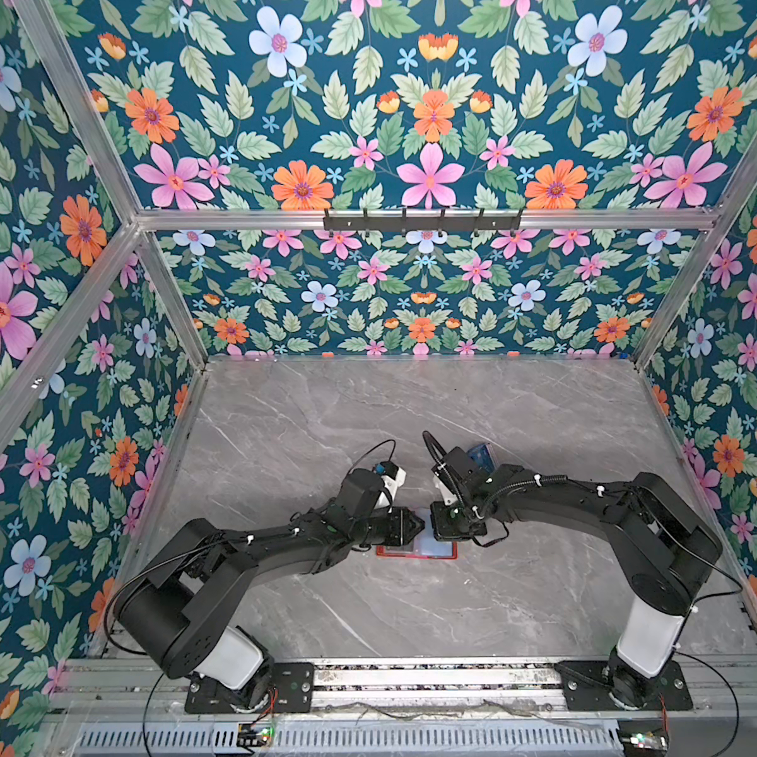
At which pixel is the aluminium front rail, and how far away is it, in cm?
(81, 694), 77.6 cm
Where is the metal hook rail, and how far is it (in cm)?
(481, 224), 93.2 cm
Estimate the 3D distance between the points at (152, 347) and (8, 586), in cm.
55.7
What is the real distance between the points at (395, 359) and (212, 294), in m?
0.48
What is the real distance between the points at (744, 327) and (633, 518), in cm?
65.3
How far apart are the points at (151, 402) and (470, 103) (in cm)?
90.2
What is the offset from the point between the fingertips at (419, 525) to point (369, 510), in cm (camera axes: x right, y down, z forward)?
-8.7, -6.4, -15.2
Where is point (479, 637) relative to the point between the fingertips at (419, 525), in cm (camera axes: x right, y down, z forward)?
10.1, 17.8, -7.3
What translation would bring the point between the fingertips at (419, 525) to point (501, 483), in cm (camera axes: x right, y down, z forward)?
11.1, -11.7, -20.6
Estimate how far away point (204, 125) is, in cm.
82.3
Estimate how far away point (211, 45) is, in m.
0.73
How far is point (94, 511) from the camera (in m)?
0.88
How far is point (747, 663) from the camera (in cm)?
78.9
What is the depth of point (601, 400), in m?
1.15
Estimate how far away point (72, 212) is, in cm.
80.2
